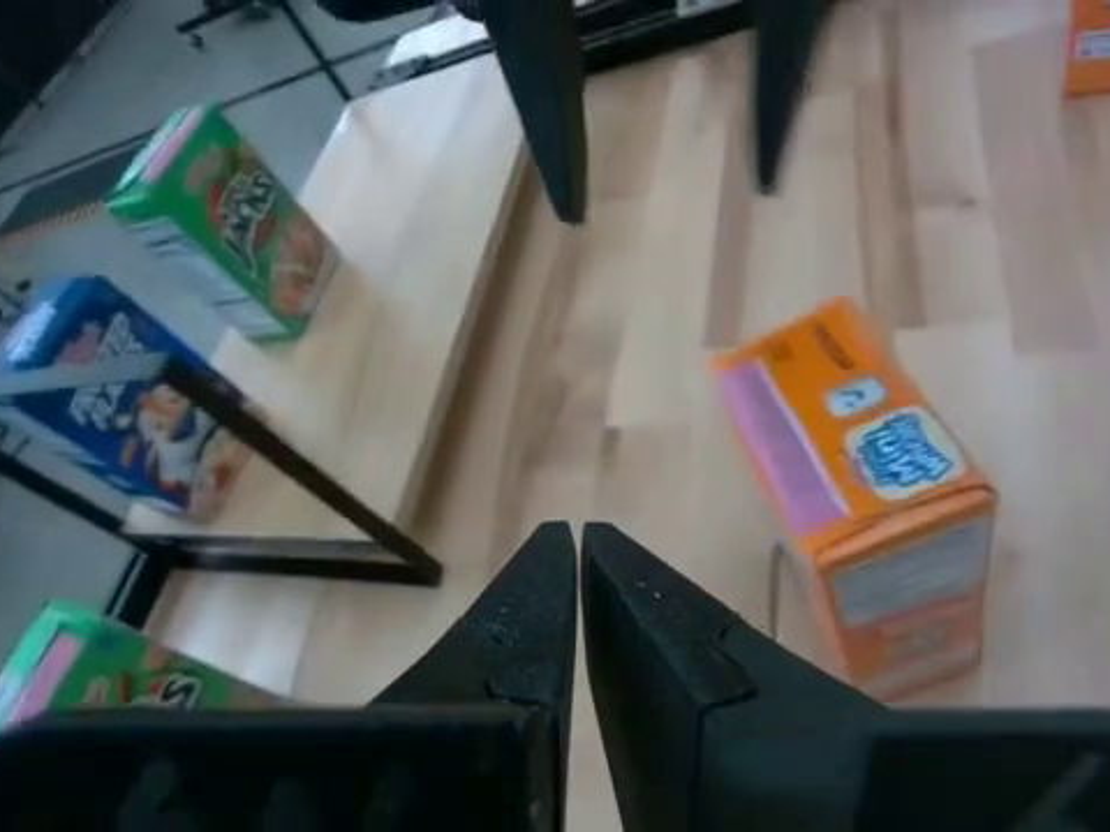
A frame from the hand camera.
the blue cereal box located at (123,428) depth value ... 35.4 centimetres
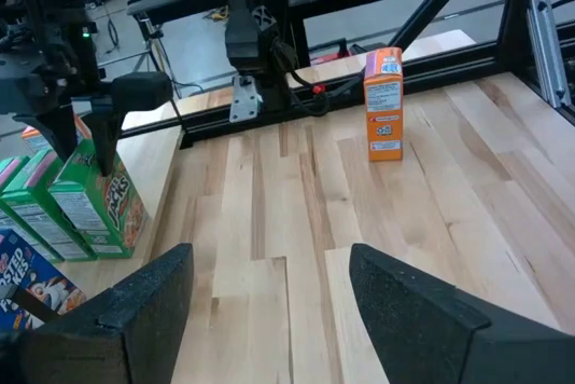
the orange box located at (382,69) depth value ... 40.2 centimetres
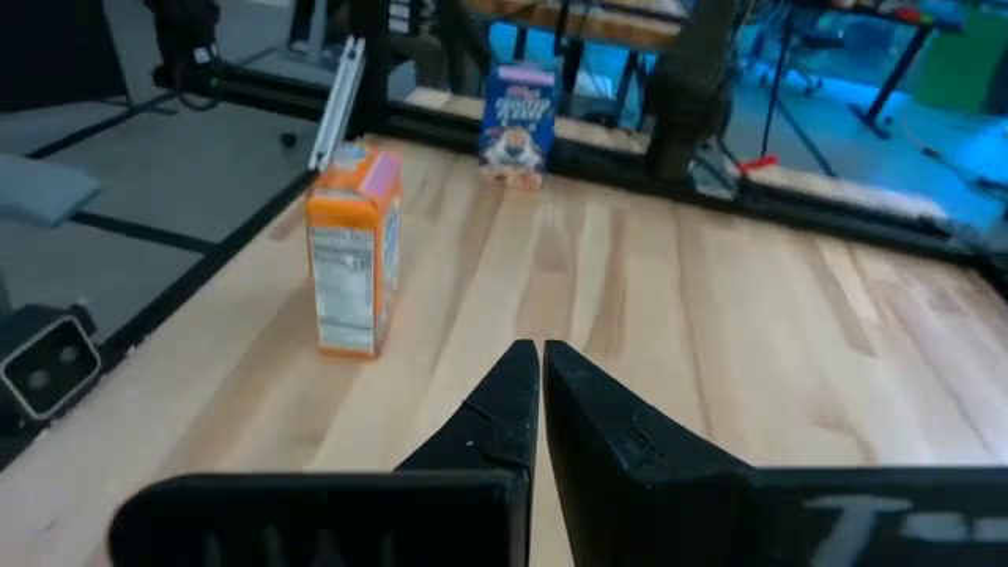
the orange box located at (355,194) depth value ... 27.7 centimetres
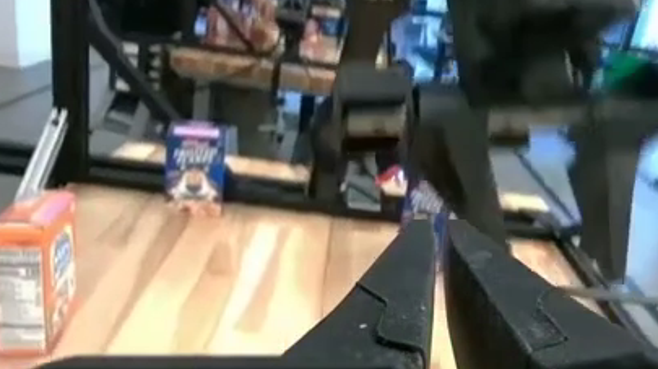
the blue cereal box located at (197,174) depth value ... 69.3 centimetres
